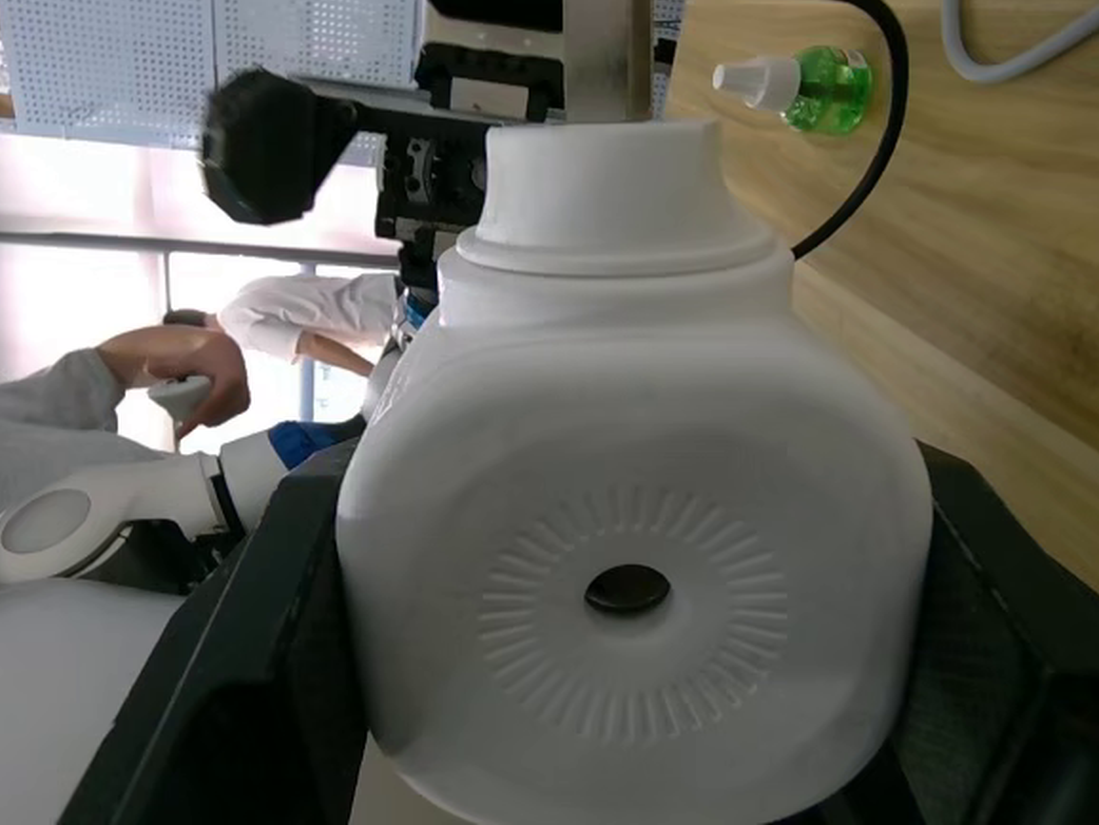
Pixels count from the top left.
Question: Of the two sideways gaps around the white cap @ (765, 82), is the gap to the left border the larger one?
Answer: Yes

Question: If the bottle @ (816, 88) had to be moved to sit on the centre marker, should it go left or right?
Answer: Left

